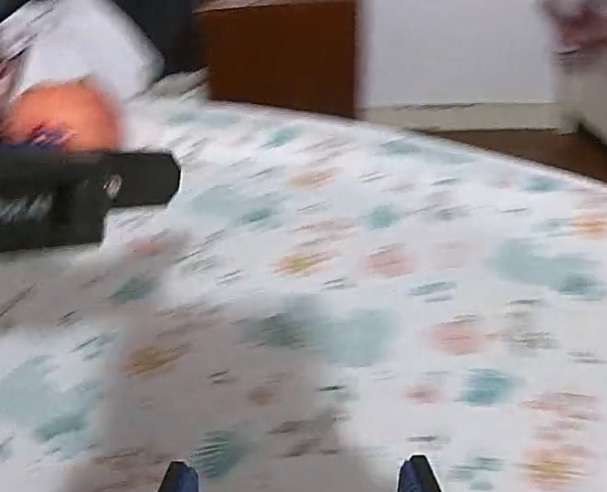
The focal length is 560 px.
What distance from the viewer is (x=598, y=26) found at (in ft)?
4.14

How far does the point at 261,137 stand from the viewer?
15.29 inches

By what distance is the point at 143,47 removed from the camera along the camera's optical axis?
2.275 feet

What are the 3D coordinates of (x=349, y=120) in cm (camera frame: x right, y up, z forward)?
(5.4, 14.9, 65.4)

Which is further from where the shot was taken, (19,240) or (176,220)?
(176,220)

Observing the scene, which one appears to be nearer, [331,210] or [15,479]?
[15,479]

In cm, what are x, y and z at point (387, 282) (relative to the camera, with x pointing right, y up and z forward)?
(4.1, -1.8, 27.4)

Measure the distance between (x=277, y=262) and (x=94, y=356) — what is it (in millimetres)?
104

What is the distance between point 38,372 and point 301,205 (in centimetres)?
17.5

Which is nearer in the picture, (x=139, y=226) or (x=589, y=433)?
(x=589, y=433)

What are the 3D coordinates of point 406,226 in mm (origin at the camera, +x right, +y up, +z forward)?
(57, 11, 311)

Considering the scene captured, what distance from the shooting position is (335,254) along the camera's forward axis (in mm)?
294

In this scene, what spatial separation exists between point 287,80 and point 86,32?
297 mm

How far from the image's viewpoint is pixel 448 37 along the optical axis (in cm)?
142.0

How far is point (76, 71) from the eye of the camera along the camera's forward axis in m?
0.70

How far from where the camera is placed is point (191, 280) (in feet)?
0.92

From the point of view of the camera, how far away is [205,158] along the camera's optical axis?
1.259 feet

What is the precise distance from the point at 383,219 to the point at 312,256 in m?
0.05

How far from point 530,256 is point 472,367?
0.09 meters

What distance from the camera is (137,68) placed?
0.69m

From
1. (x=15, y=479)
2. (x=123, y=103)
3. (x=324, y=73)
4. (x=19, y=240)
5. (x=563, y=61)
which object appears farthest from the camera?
(x=563, y=61)

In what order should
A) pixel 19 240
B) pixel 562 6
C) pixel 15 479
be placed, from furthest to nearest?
1. pixel 562 6
2. pixel 15 479
3. pixel 19 240

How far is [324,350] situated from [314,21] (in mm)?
450
